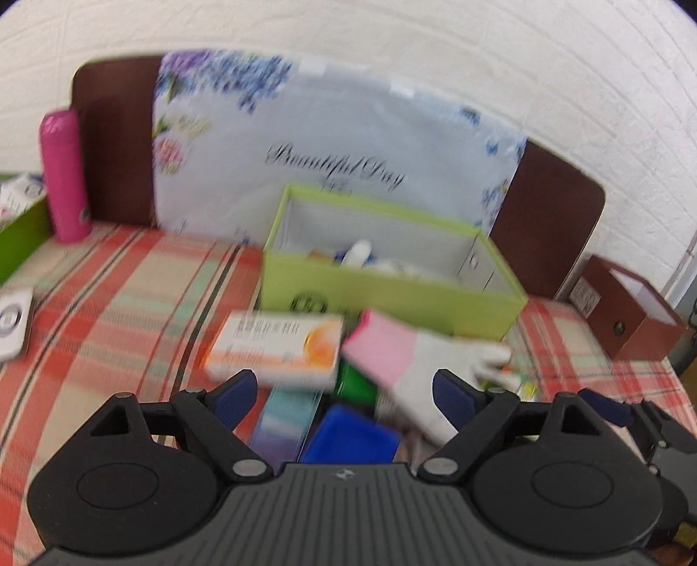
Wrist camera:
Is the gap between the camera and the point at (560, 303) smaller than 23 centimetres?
nope
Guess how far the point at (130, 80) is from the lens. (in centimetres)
27.8 centimetres
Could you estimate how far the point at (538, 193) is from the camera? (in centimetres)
40.4 centimetres
